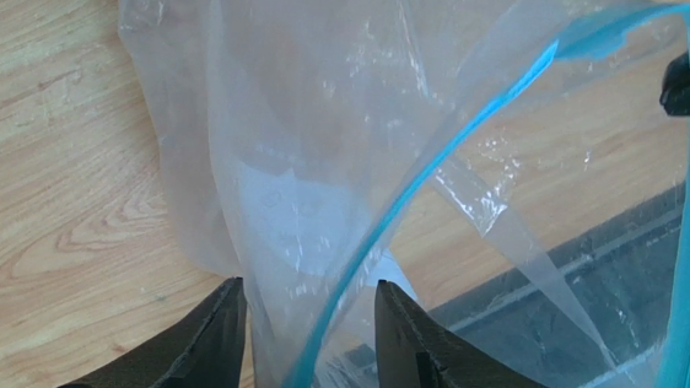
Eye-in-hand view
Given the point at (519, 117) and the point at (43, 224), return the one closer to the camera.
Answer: The point at (43, 224)
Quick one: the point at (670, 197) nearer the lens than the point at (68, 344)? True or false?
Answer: False
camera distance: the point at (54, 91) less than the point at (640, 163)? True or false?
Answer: True
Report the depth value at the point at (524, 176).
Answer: 39.0 centimetres
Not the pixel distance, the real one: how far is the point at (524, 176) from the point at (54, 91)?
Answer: 30.8 centimetres
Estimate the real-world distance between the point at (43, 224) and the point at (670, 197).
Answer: 46.5 centimetres
